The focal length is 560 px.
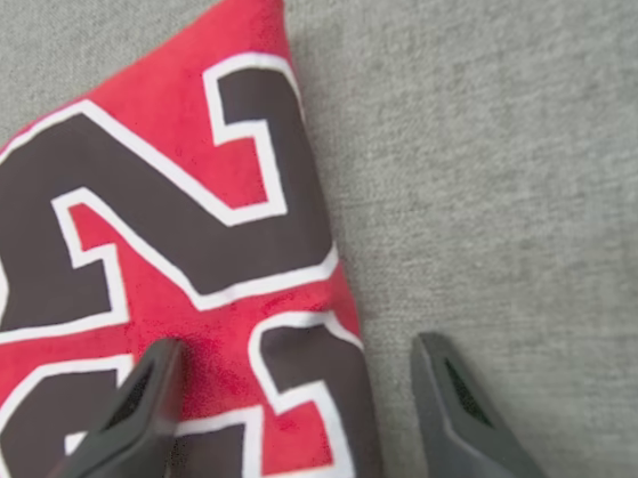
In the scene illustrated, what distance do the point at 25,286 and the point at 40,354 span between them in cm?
1.5

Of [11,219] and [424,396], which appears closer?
[424,396]

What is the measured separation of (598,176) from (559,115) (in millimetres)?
11

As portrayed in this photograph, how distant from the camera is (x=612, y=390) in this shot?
79 mm

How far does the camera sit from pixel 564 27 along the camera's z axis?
0.092 m

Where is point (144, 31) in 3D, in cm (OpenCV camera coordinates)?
(-4.6, -5.4, 15.1)

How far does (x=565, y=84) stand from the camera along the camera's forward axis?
90 mm

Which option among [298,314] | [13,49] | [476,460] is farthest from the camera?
[13,49]

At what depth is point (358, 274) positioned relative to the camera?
0.102m

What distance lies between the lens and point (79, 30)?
171 millimetres

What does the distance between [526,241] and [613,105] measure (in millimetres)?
23

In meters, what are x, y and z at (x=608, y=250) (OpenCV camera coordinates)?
(0.041, 0.002, 0.082)

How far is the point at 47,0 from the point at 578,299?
7.30 inches

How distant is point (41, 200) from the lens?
117mm

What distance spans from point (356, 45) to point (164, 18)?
6.1 centimetres

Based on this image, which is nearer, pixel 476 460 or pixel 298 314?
pixel 476 460

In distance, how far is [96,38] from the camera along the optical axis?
0.164 m

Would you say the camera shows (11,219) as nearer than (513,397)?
No

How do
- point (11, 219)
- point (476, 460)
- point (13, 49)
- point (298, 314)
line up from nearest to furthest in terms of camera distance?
point (476, 460)
point (298, 314)
point (11, 219)
point (13, 49)

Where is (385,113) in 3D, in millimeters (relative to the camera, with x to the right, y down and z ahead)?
(12, -23, 106)

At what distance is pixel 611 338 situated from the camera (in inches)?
3.15

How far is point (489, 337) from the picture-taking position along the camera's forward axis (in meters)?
0.089

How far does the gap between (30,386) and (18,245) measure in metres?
0.031
